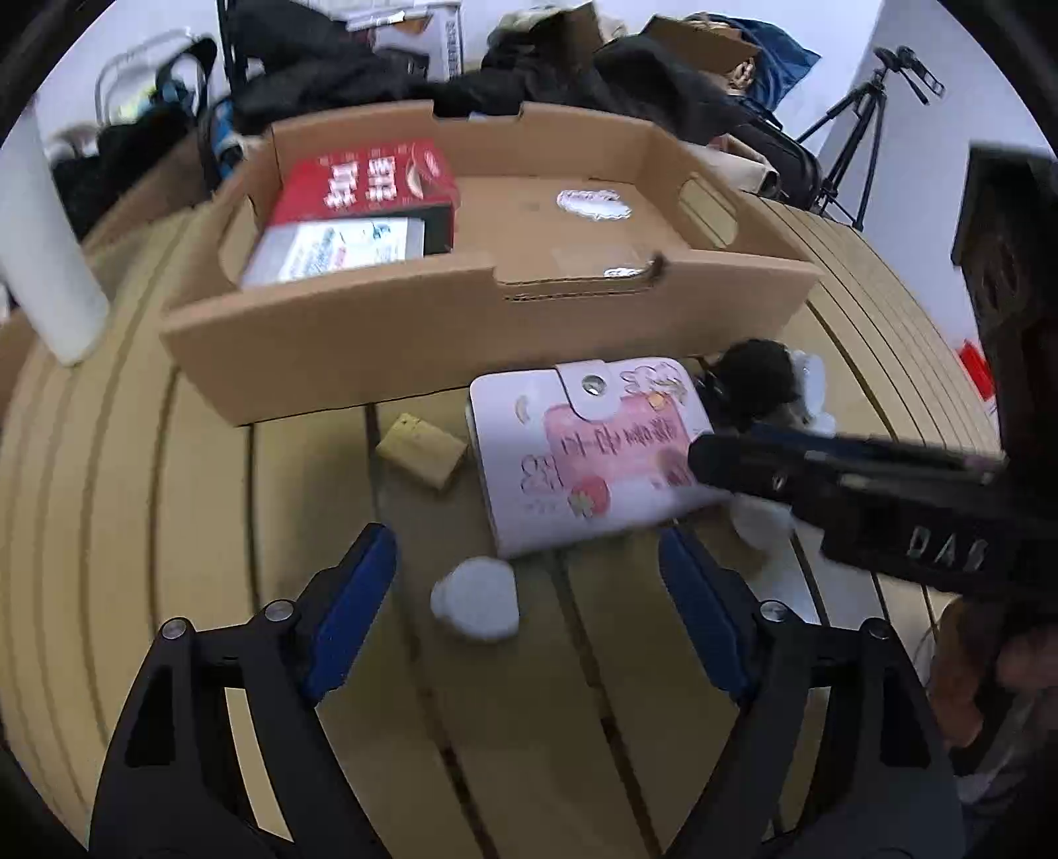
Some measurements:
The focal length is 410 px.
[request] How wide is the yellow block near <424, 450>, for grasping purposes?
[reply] 2.1 centimeters.
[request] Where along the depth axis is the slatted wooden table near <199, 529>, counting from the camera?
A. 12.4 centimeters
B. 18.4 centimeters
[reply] A.
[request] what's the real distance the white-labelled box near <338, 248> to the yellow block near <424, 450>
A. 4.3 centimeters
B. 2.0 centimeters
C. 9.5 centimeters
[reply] C.
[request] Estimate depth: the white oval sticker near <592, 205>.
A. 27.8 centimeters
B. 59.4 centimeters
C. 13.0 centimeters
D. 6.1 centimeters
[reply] A.
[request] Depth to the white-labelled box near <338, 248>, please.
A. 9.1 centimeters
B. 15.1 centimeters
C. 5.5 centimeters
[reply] B.
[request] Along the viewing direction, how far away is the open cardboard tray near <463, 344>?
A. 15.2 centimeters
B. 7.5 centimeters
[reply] A.
